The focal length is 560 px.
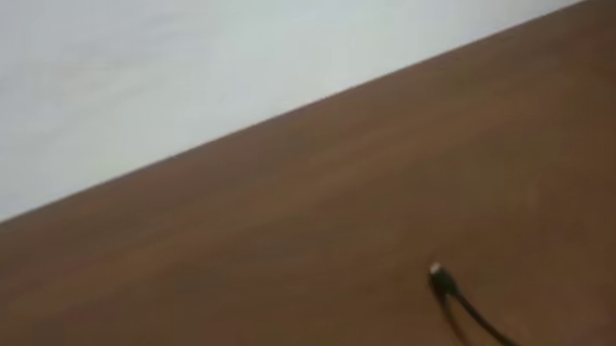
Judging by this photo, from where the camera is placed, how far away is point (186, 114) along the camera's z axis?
0.579 metres

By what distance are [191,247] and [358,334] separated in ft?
0.557

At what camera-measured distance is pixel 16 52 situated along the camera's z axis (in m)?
0.470

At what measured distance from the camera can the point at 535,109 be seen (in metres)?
0.581

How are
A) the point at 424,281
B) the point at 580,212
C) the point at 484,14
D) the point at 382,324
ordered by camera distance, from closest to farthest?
the point at 382,324
the point at 424,281
the point at 580,212
the point at 484,14

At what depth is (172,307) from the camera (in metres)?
0.434

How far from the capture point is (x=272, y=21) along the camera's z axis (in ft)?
1.864

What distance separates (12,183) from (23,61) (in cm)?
12.5

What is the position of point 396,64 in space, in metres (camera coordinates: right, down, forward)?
(0.104, -0.128, 0.673)

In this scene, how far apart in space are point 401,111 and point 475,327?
27.8 cm

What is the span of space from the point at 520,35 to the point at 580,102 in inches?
6.08

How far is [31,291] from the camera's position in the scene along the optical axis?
1.513 feet

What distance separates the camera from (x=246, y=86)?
0.594 m

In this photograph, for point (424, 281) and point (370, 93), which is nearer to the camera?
point (424, 281)

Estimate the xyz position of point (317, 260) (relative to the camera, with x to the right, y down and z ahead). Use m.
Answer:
(0.007, 0.072, 0.455)

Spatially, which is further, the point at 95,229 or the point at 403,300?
the point at 95,229

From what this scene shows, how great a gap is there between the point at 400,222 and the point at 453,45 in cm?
31.3

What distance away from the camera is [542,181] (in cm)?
49.8

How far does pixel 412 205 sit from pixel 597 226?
5.77 inches

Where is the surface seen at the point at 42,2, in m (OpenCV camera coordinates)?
(-0.221, -0.142, 0.459)

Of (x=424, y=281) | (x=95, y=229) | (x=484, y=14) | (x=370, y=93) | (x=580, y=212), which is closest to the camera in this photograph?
(x=424, y=281)

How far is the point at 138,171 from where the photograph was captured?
57.7 centimetres

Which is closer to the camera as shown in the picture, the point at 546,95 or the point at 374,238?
the point at 374,238
